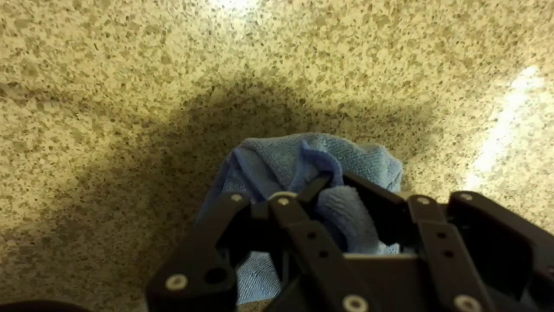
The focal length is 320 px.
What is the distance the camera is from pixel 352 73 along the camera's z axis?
25.0 centimetres

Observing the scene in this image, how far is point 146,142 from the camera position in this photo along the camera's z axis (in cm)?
25.9

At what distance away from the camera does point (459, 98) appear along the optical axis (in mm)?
260

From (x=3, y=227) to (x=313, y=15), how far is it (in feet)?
1.034

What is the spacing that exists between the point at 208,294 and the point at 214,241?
0.064 feet

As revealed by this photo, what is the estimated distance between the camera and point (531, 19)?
0.797 feet

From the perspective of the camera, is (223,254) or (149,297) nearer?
(149,297)

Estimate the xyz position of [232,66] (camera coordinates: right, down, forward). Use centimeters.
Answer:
(-3.6, -6.9, 24.3)

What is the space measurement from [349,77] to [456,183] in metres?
0.138

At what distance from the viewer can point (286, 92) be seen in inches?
9.92

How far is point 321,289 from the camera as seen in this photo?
76 mm

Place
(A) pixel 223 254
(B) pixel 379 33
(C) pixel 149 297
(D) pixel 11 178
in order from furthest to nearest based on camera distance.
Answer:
(D) pixel 11 178 > (B) pixel 379 33 > (A) pixel 223 254 > (C) pixel 149 297

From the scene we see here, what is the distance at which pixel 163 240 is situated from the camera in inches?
11.32

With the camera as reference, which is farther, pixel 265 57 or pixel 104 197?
pixel 104 197

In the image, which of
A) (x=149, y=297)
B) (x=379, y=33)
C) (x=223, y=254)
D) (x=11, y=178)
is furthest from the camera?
(x=11, y=178)

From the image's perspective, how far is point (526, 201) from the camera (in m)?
0.293

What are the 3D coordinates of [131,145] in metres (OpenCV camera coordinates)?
(-0.120, -0.009, 0.259)

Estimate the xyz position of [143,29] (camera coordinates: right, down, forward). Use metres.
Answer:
(-0.099, -0.093, 0.232)

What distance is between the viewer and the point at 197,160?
0.266 meters

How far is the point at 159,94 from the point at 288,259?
0.192m

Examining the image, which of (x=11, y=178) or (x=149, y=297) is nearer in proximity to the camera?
(x=149, y=297)

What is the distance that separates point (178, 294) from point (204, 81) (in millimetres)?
193
